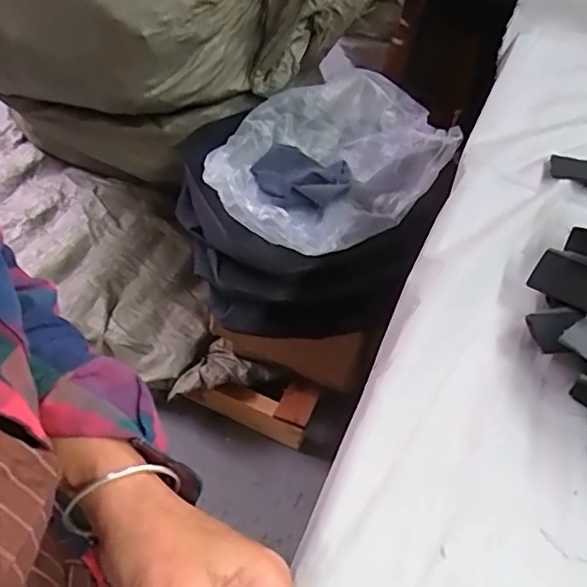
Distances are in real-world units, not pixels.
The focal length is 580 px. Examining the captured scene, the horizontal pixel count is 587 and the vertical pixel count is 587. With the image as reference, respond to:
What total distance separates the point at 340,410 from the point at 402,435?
0.785 metres

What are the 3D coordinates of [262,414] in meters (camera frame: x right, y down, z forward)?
(-0.062, 0.244, 1.173)

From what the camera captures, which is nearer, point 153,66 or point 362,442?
point 362,442

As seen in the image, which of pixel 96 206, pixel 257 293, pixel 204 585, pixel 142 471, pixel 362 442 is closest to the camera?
pixel 204 585

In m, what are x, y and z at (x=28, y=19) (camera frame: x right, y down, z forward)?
(-0.476, -0.492, 1.036)

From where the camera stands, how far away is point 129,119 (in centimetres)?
119.9

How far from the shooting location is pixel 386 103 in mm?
1076

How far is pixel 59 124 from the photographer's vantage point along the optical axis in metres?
1.313

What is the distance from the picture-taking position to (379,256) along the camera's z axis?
3.091ft

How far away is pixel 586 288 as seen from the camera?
492mm

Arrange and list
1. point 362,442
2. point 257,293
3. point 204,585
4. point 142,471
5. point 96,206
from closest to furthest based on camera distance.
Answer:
point 204,585 < point 142,471 < point 362,442 < point 257,293 < point 96,206

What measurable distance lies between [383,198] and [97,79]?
1.918 feet

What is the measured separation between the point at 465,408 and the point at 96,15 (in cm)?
88.0

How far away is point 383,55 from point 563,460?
1702 millimetres

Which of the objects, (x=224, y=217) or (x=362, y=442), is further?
(x=224, y=217)

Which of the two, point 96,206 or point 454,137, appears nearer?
point 454,137

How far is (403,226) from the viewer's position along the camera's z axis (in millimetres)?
952

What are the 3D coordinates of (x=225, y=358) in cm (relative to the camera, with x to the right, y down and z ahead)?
(-14.1, 13.5, 120.9)

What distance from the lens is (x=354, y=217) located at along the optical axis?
3.104ft

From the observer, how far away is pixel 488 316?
1.692ft

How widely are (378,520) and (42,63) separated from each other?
3.527 feet

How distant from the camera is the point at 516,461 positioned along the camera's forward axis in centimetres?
42.8

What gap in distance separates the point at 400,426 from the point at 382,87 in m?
0.809
